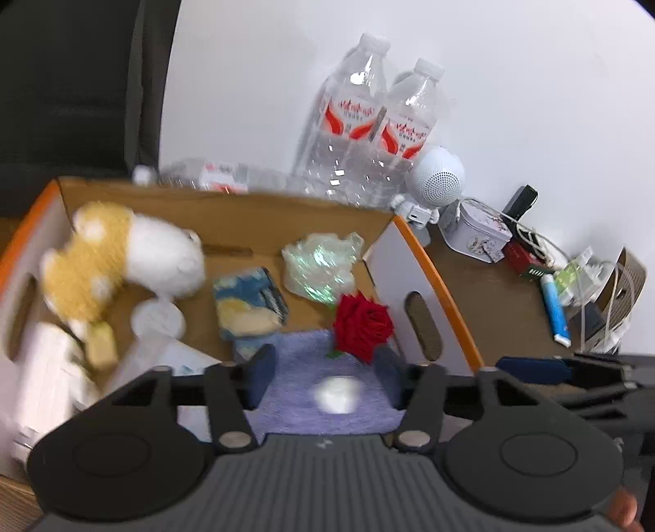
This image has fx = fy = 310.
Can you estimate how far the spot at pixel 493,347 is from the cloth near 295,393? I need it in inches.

roughly 10.0 in

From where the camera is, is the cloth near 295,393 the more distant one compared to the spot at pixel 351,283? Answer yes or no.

No

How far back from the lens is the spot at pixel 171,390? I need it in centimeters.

7.9 cm.

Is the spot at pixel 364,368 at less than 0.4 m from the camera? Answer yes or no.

Yes

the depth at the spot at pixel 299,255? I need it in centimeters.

Somewhere near 24.4 cm.

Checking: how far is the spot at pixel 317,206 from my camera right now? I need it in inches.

Close to 10.5 in.

